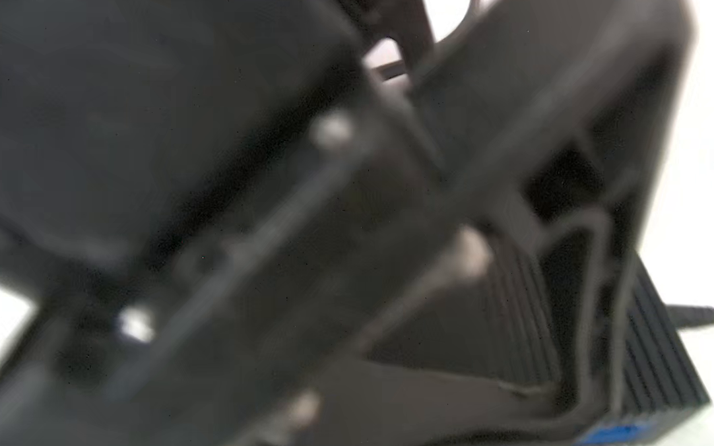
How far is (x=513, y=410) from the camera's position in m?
0.07

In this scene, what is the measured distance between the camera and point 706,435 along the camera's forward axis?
11.0 centimetres

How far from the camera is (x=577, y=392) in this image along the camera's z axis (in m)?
0.07

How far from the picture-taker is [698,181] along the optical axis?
5.95 inches

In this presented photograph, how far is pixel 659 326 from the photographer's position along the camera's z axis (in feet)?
0.33
